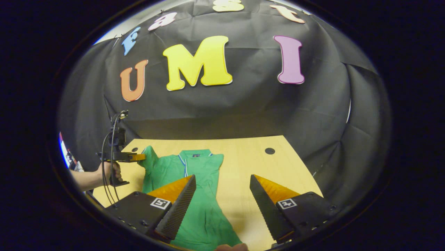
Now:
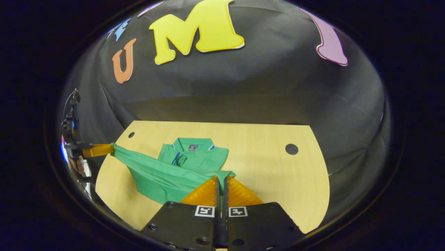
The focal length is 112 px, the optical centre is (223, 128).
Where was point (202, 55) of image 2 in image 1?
[204, 87]
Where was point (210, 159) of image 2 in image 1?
[211, 162]
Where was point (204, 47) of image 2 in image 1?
[207, 82]
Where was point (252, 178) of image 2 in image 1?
[245, 171]
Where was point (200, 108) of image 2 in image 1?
[199, 127]
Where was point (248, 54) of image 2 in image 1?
[234, 87]
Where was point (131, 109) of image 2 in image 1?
[135, 127]
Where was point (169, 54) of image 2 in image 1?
[180, 83]
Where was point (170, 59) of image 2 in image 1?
[180, 87]
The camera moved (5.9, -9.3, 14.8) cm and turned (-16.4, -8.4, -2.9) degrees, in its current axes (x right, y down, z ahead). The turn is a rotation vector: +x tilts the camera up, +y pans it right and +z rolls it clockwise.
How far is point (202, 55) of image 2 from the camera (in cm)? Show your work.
Match in image 1: (204, 87)
Lens distortion: too large to triangulate
Estimated depth: about 27.0 cm
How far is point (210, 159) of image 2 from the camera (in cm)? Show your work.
Match in image 1: (211, 162)
Lens distortion: too large to triangulate
Estimated depth: about 36.2 cm
